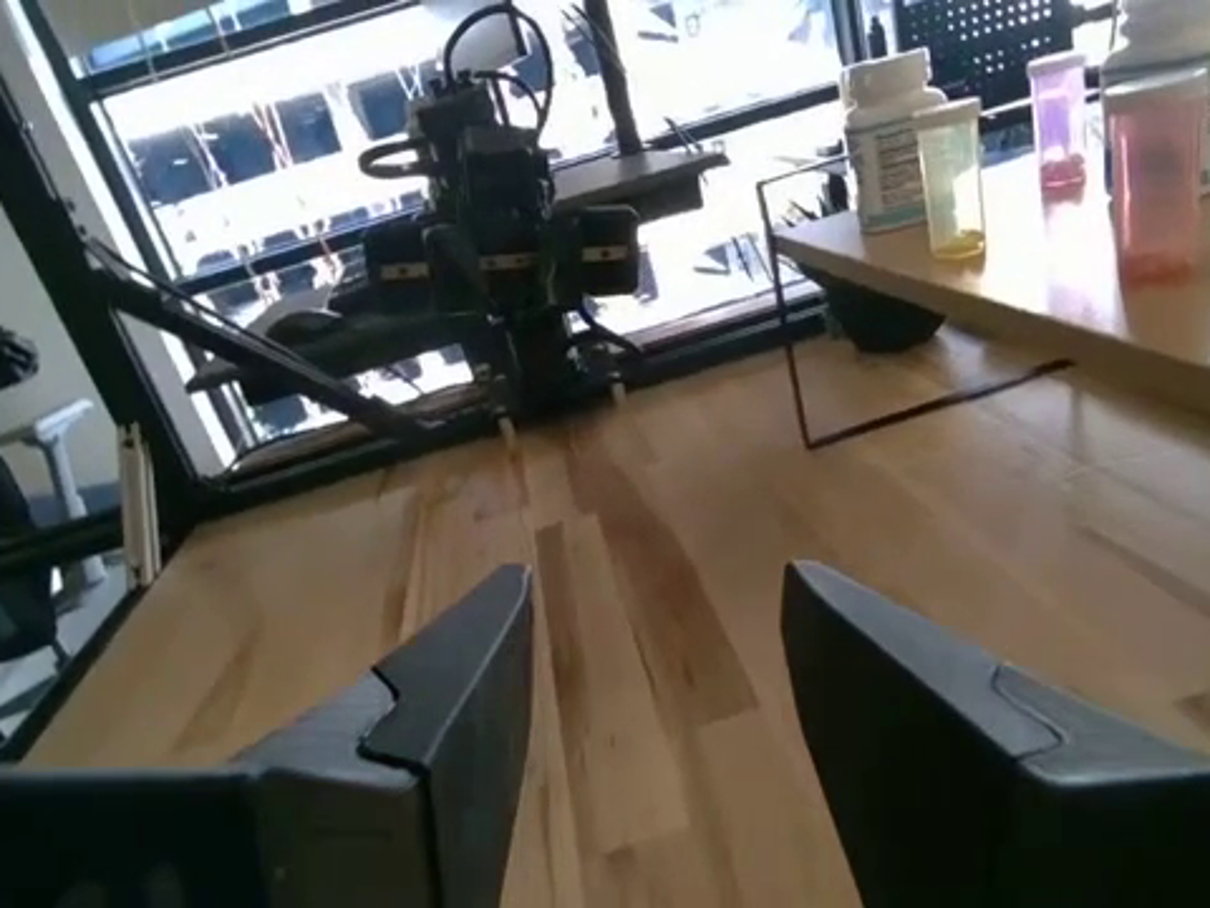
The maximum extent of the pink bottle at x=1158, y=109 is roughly 6 centimetres.
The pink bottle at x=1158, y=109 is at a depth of 25 centimetres.
